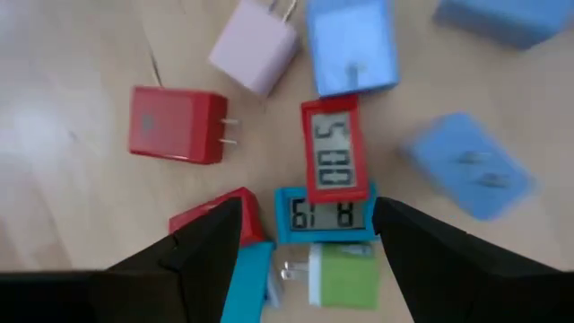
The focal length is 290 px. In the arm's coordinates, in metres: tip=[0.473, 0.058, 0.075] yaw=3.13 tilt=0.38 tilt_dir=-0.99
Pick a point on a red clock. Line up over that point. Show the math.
Red clock: at (337, 183)
Spot straight below the gripper: (326, 187)
Error right in the picture ≈ 0.006 m
Error up in the picture ≈ 0.003 m
Picture right, in the arm's axes = (cos(yaw), sin(yaw)) = (cos(3.13), sin(3.13)) = (-1.000, 0.012)
Picture up, in the arm's axes = (-sin(yaw), cos(yaw)) = (-0.012, -1.000)
Move = error right · picture right + error up · picture up = 0.006 · (-1.000, 0.012) + 0.003 · (-0.012, -1.000) = (-0.006, -0.003) m
New position = tip + move = (0.473, 0.058) + (-0.006, -0.003) = (0.467, 0.055) m
Length of the move = √((-0.006)² + (-0.003)²) = 0.007 m
Lined up to begin with (within 0.02 m)? 0.007 < 0.02, so yes
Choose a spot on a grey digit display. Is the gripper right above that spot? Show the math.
Grey digit display: at (334, 161)
Spot straight below the gripper: (326, 187)
Error right in the picture ≈ 0.004 m
Error up in the picture ≈ 0.015 m
Picture right, in the arm's axes = (cos(yaw), sin(yaw)) = (cos(3.13), sin(3.13)) = (-1.000, 0.012)
Picture up, in the arm's axes = (-sin(yaw), cos(yaw)) = (-0.012, -1.000)
Move = error right · picture right + error up · picture up = 0.004 · (-1.000, 0.012) + 0.015 · (-0.012, -1.000) = (-0.004, -0.015) m
New position = tip + move = (0.473, 0.058) + (-0.004, -0.015) = (0.469, 0.043) m
Length of the move = √((-0.004)² + (-0.015)²) = 0.016 m
Lined up (within 0.02 m)? 0.016 < 0.02, so yes
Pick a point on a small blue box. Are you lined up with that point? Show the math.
Small blue box: at (521, 22)
Spot straight below the gripper: (326, 187)
Error right in the picture ≈ 0.097 m
Error up in the picture ≈ 0.086 m
Picture right, in the arm's axes = (cos(yaw), sin(yaw)) = (cos(3.13), sin(3.13)) = (-1.000, 0.012)
Picture up, in the arm's axes = (-sin(yaw), cos(yaw)) = (-0.012, -1.000)
Move = error right · picture right + error up · picture up = 0.097 · (-1.000, 0.012) + 0.086 · (-0.012, -1.000) = (-0.098, -0.085) m
New position = tip + move = (0.473, 0.058) + (-0.098, -0.085) = (0.375, -0.027) m
Length of the move = √((-0.098)² + (-0.085)²) = 0.130 m
Lined up (within 0.02 m)? 0.130 ≥ 0.02, so no
